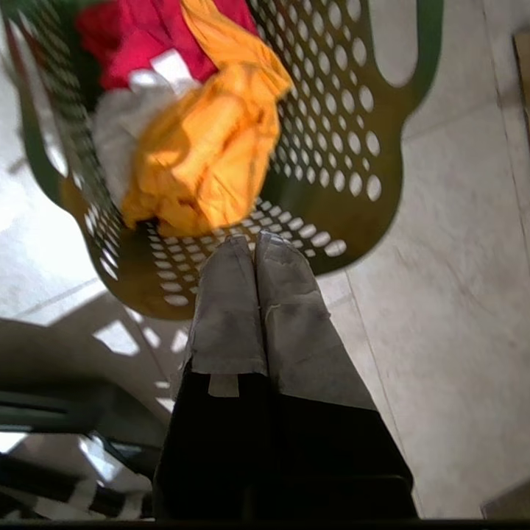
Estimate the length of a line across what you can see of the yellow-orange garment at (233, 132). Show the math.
Real span: about 13.9 cm
Endpoints: (163, 111), (274, 145)
Apparent span = sqrt((274 - 163)^2 + (145 - 111)^2) = 116 px
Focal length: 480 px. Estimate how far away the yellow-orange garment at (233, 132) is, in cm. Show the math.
Depth = focal length * real span / apparent span = 480 * 13.9 / 116 = 57.5 cm
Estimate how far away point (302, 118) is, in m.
0.556
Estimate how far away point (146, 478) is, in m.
0.516
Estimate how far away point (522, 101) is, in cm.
76.7
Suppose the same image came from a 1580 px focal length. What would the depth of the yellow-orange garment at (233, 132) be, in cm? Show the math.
Depth = focal length * real span / apparent span = 1580 * 13.9 / 116 = 189.3 cm
